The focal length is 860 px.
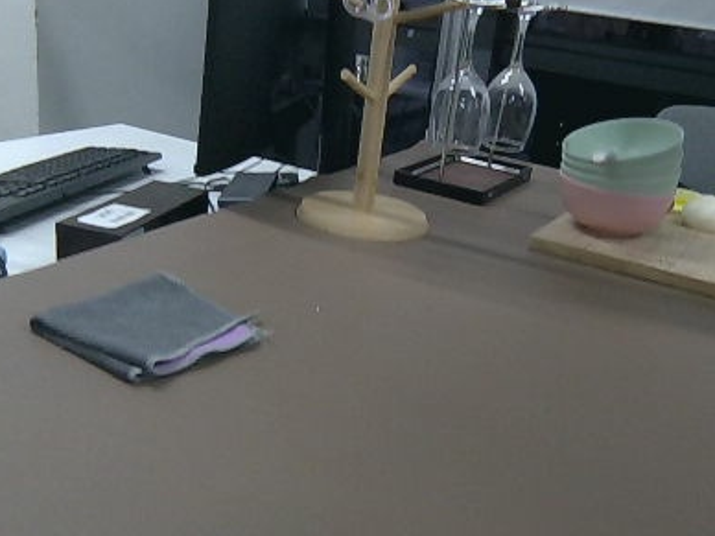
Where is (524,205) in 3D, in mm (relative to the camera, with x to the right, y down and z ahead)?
(219, -82, 1119)

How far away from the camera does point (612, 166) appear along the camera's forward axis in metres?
0.911

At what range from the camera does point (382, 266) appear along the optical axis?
0.838 metres

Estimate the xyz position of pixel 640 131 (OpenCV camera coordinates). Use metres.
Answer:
(0.331, -0.160, 0.996)

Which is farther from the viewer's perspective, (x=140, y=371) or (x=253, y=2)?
(x=253, y=2)

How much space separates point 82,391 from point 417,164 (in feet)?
2.356

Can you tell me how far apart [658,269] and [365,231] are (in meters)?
0.308

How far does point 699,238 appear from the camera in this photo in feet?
3.274

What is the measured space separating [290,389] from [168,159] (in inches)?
40.36

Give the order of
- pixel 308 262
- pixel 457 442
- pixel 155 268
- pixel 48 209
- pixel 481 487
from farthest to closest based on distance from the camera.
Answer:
pixel 48 209
pixel 308 262
pixel 155 268
pixel 457 442
pixel 481 487

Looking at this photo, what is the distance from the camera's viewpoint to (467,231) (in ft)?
3.224

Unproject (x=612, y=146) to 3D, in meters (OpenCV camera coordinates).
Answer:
(0.300, -0.143, 1.001)

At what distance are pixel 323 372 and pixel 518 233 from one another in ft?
1.487

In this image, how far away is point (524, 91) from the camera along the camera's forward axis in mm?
1184

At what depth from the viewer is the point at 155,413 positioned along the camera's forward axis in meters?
0.538

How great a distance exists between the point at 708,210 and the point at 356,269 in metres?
0.477

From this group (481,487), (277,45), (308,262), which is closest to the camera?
(481,487)

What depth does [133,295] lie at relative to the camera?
67.8cm

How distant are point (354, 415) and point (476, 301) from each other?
255 millimetres

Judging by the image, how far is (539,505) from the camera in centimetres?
48.5

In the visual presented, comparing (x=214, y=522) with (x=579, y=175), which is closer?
(x=214, y=522)

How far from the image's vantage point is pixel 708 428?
0.592 m

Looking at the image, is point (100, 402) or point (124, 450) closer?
point (124, 450)
